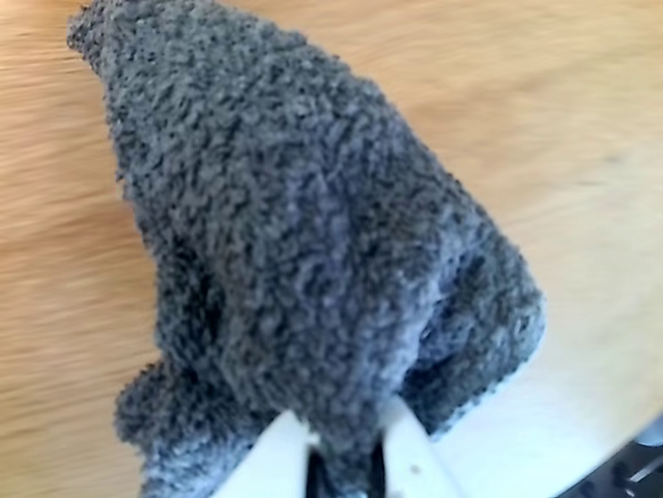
Query: At what distance from the camera does pixel x=63, y=398 appear? (Unit: centimetres)
Result: 13.4 cm.
